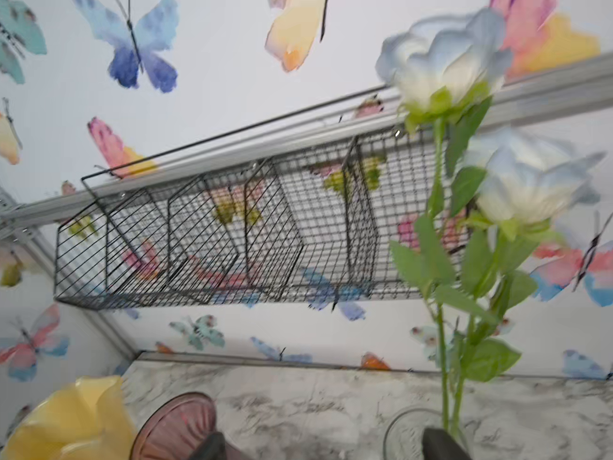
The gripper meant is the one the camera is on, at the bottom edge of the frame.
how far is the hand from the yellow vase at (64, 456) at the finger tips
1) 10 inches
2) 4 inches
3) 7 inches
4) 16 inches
4)
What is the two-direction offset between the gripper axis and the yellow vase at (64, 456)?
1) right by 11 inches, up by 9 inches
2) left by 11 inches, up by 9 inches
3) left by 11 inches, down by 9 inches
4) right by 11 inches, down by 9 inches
3)
